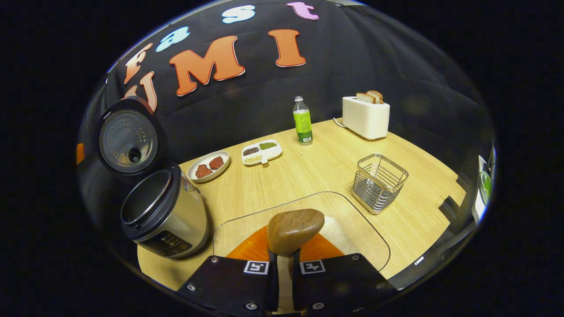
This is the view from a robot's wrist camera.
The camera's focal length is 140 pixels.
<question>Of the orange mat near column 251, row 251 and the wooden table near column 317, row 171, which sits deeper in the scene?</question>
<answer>wooden table</answer>
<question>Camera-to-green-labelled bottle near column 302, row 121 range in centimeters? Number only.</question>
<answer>48.4</answer>
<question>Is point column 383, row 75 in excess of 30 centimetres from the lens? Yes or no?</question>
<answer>Yes</answer>
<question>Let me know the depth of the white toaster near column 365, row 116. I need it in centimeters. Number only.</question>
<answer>43.1</answer>
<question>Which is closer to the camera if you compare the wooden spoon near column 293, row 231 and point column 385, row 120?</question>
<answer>wooden spoon near column 293, row 231</answer>
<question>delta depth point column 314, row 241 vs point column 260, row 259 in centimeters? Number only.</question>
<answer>2.4</answer>
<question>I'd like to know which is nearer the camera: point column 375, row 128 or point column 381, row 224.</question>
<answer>point column 381, row 224</answer>
